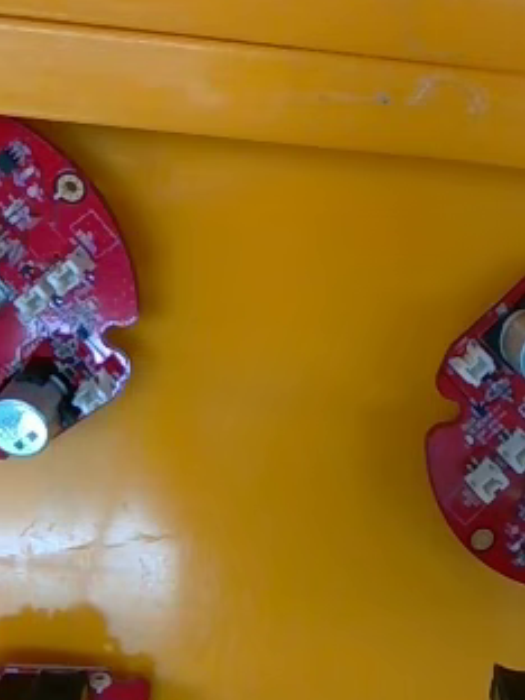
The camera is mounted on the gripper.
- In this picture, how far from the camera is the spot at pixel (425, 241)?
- 0.212m
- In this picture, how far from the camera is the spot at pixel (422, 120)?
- 0.138m
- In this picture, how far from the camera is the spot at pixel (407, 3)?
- 0.131m
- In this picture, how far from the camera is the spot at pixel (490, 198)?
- 0.208m
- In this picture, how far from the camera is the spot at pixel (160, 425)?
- 0.234m
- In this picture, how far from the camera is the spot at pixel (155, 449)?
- 0.238m
